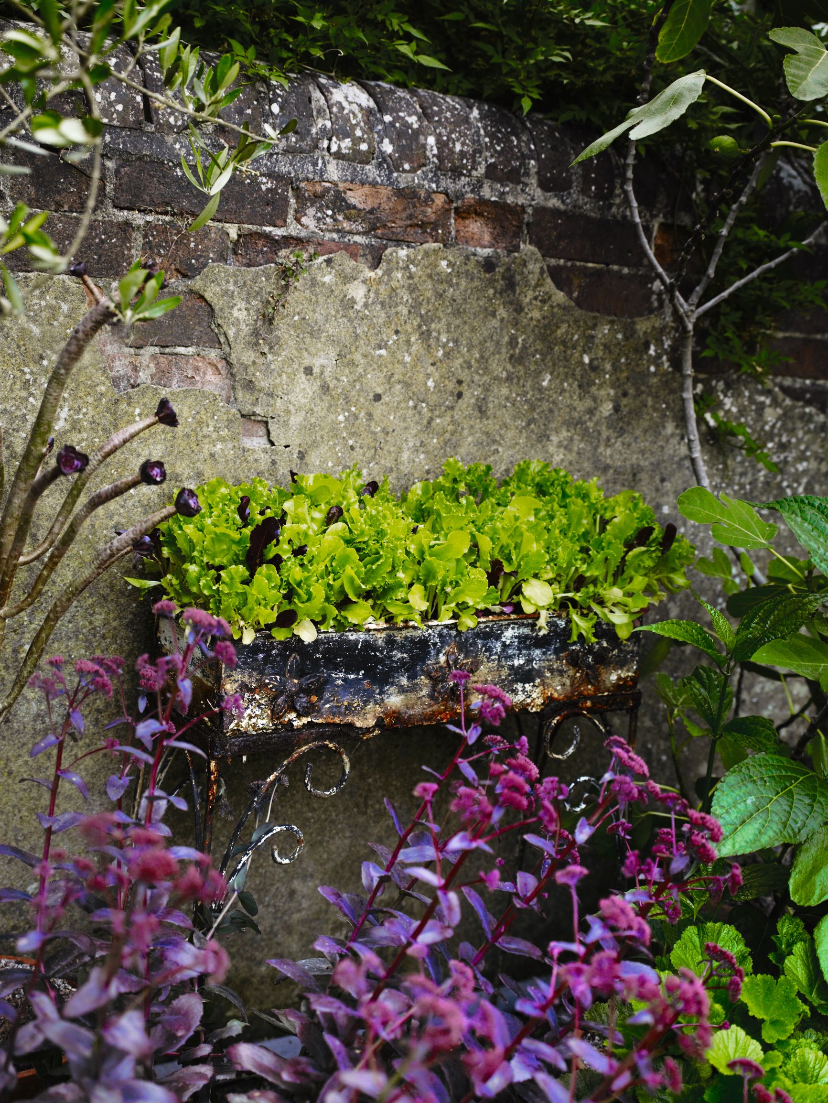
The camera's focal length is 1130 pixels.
Please report the distance between the lens and the red brick near column 375, row 210.
Answer: 1.6 m
Please report the distance between the lens and the salad crop in planter near column 418, row 553.
Answer: 1.4 m
Please report the distance between the lens and the rusty metal planter near column 393, row 692.
Answer: 1.4 m
Please report the distance between the lens and the spot at pixel column 336, row 697.
Answer: 1.4 m
Please report the distance between the lens and the spot at pixel column 294, row 243.
Answer: 1.6 m
Please report the distance between the lens and the spot at pixel column 327, row 663.
Answer: 1.4 m
Need depth of the spot at pixel column 449, row 244 from the camera.
Answer: 1.7 m
Distance of the salad crop in planter near column 418, row 553 relative to the red brick near column 375, row 210?
Answer: 0.5 m
